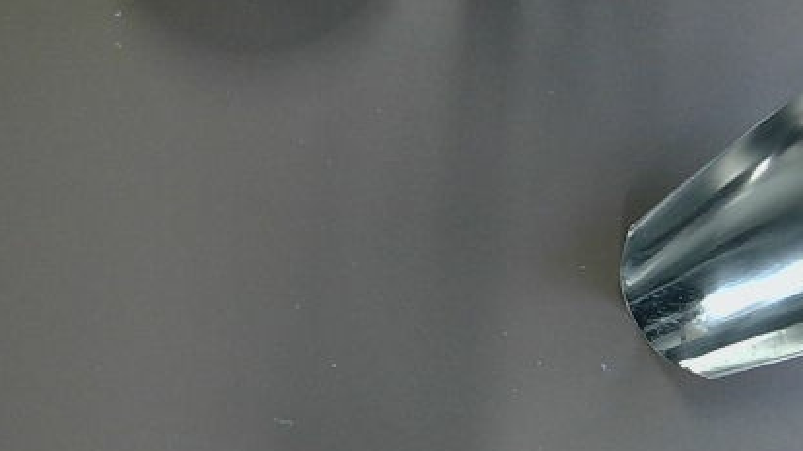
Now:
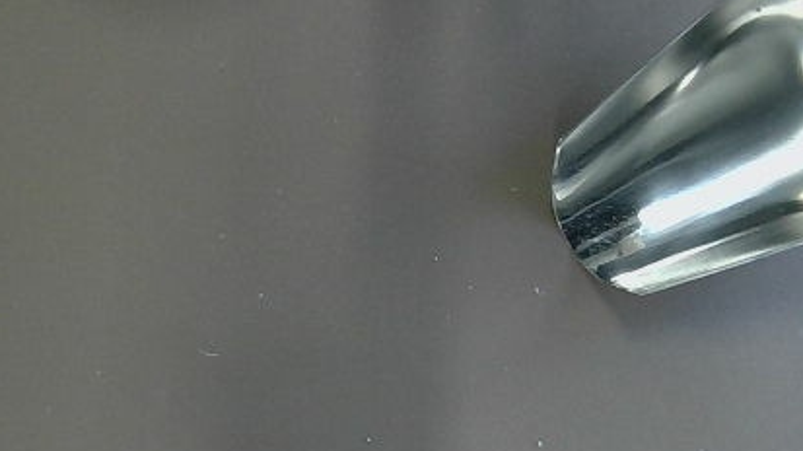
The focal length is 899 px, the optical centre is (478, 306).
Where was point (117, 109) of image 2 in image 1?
[200, 182]
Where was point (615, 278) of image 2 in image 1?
[682, 361]
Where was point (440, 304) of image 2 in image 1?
[508, 379]
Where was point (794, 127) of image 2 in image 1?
out of view
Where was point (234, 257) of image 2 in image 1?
[309, 328]
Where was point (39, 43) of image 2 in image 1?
[127, 117]
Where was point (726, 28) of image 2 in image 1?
[799, 120]
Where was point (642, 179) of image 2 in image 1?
[710, 265]
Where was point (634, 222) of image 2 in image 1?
[699, 307]
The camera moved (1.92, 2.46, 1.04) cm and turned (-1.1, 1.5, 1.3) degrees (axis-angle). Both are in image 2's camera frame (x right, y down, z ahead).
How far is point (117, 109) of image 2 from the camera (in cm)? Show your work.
Same point in image 1: (200, 182)
Lens distortion: small
With the camera's turn undone = (200, 182) rotated by (1.1, -1.5, -1.3) degrees = (170, 170)
Parallax in y = 170 - 109 = 61 px
Pixels from centre = 170 - 306 = -136 px
Depth = (focal length * move down - pixels from centre * move ahead) / parallax = (899 * 2.46 - (-136) * 1.04) / 61 = (2211.54 - (-141.44)) / 61 = 2352.98 / 61 = 38.6 cm
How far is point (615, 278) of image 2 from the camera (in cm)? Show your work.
Same point in image 1: (682, 361)
Lens distortion: small
With the camera's turn undone = (682, 361) rotated by (1.1, -1.5, -1.3) degrees = (658, 339)
Parallax in y = 339 - 278 = 61 px
Pixels from centre = 339 - 306 = 33 px
Depth = (focal length * move down - pixels from centre * move ahead) / parallax = (899 * 2.46 - 33 * 1.04) / 61 = (2211.54 - 34.32) / 61 = 2177.22 / 61 = 35.7 cm
